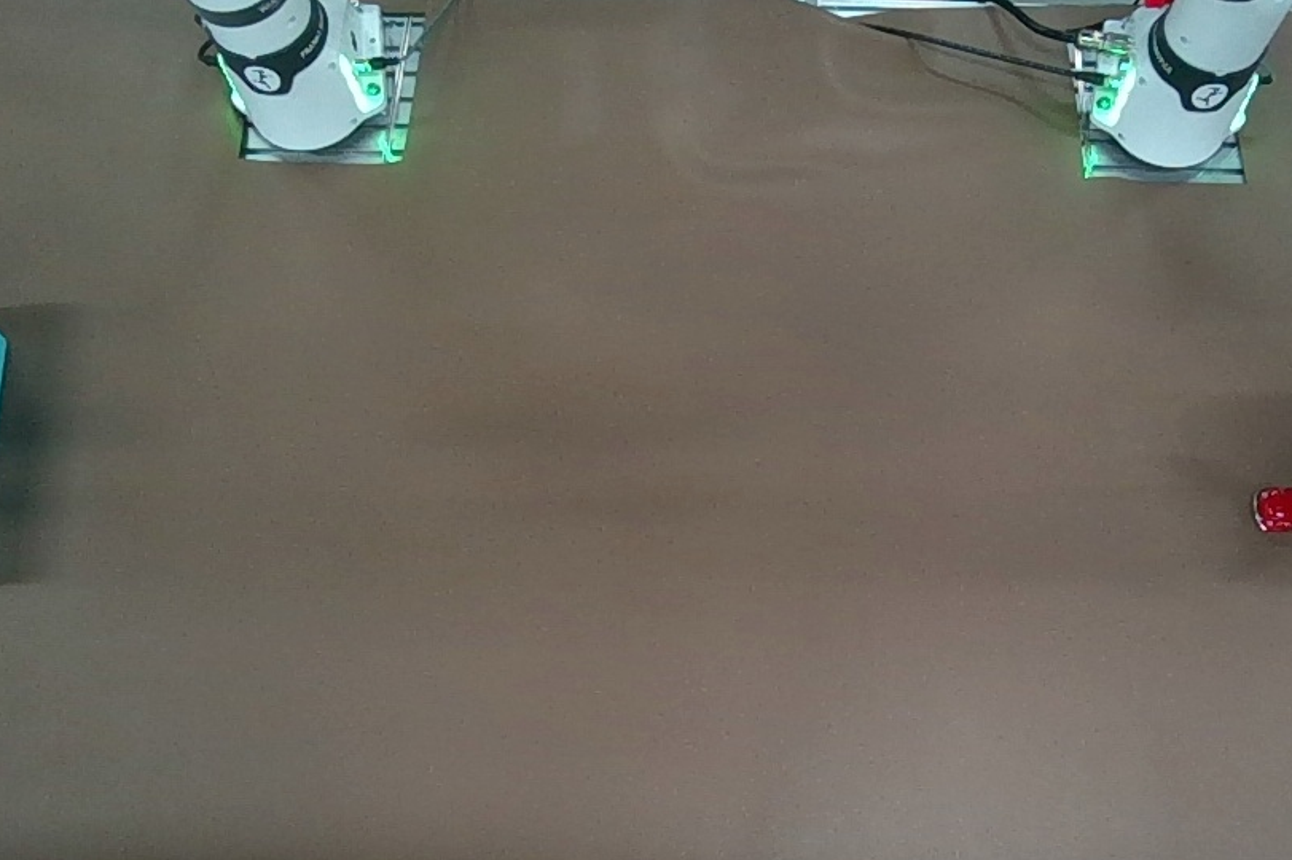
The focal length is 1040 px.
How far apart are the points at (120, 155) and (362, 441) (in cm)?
50.5
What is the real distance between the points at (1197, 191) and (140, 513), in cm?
124.9
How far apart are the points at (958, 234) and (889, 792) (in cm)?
64.1
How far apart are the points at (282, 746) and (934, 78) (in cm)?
105.9
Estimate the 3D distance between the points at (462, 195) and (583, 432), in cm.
34.3
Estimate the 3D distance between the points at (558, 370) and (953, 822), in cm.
63.6
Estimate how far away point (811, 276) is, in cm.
119.7
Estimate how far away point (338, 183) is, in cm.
124.0
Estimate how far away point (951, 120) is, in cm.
125.1
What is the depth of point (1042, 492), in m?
1.109
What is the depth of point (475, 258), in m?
1.209
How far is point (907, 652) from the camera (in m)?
1.062
